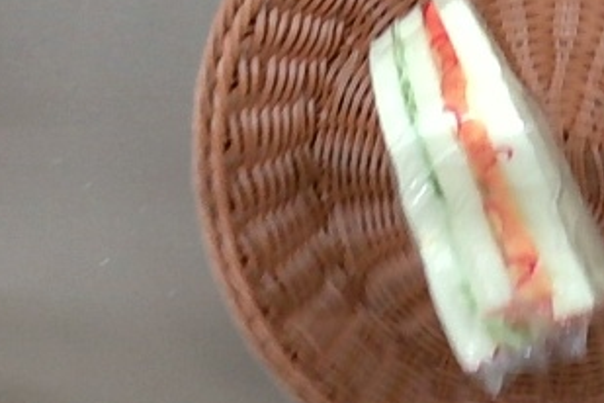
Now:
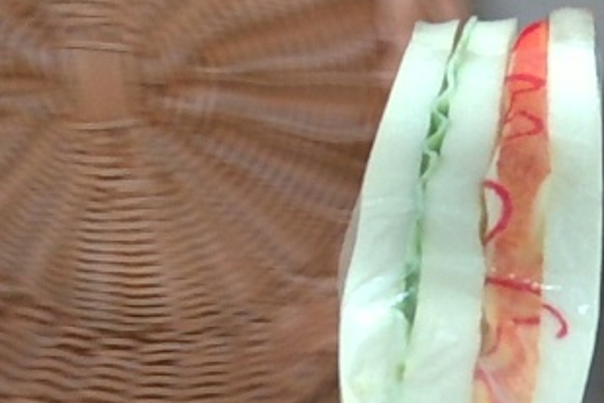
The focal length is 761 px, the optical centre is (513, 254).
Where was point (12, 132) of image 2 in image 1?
hidden
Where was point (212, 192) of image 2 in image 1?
out of view
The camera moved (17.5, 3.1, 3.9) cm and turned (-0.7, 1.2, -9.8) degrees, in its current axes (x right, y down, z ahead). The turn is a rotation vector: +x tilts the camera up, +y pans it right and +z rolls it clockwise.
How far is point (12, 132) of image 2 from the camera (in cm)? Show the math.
Match in image 1: hidden, so can't triangulate
Depth ≈ 30.5 cm
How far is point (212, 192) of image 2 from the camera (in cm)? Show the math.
Match in image 1: out of view, so can't triangulate
Depth ≈ 30.4 cm
